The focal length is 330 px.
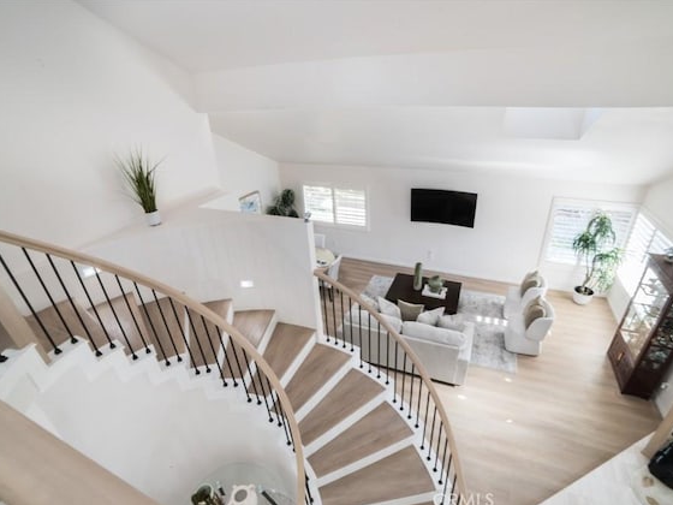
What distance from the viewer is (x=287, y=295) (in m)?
4.02

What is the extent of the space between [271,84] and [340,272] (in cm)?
486

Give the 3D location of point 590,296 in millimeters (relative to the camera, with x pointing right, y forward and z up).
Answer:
(4931, 6243, -849)

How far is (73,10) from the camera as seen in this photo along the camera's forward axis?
2.81 meters

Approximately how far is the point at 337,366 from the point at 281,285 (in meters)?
1.16

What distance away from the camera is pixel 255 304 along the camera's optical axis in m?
4.24

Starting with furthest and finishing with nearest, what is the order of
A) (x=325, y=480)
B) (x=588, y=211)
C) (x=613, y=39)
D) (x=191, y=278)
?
(x=588, y=211) > (x=191, y=278) > (x=325, y=480) > (x=613, y=39)

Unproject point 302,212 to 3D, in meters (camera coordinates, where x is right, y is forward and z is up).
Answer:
(-0.88, 8.51, 1.05)

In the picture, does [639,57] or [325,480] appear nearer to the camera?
[639,57]

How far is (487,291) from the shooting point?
686cm

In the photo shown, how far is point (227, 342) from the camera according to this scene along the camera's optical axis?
3677 mm

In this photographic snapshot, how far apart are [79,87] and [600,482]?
6369 millimetres

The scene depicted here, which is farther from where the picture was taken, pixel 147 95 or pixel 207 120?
pixel 207 120

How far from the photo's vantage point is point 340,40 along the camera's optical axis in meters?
2.78

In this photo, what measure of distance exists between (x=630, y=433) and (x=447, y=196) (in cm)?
463

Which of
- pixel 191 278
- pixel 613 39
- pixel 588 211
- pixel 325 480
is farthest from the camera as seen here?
pixel 588 211

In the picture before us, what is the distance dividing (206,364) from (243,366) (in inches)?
21.9

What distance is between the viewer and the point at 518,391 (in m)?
4.58

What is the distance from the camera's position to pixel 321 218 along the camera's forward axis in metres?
8.42

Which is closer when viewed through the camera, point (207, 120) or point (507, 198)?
point (207, 120)

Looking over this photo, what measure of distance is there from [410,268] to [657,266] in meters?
4.45

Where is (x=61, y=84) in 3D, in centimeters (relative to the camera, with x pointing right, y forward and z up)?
(-235, 286, 144)

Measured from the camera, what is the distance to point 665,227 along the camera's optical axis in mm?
4804
